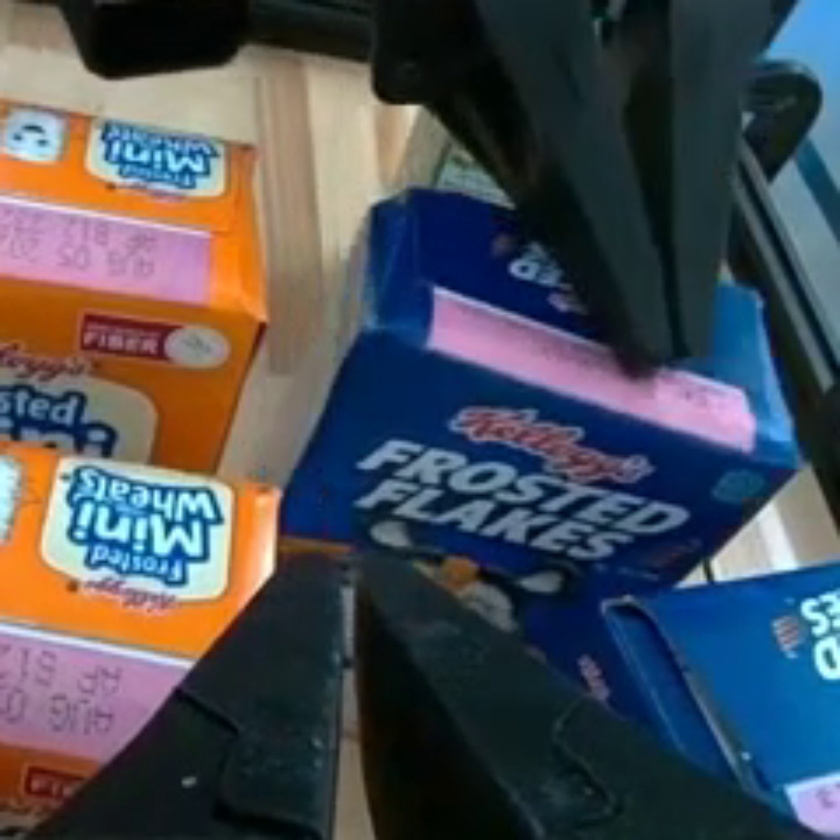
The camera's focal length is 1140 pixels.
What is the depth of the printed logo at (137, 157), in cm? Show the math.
Actual size ≈ 2.2 cm
Endpoints: (88, 148), (226, 173)
Size in pixels = √((226 − 88)² + (173 − 148)²) = 140 px
Depth = focal length × actual size / size in pixels = 1140 × 2.2 / 140 = 17.9 cm
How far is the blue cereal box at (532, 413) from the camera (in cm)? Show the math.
Actual size ≈ 7.6 cm
Endpoints: (328, 352), (777, 487)
Size in pixels = √((777 − 328)² + (487 − 352)²) = 469 px
Depth = focal length × actual size / size in pixels = 1140 × 7.6 / 469 = 18.5 cm
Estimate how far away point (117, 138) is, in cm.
18.2
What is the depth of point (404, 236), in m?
0.185
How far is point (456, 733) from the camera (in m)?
0.071
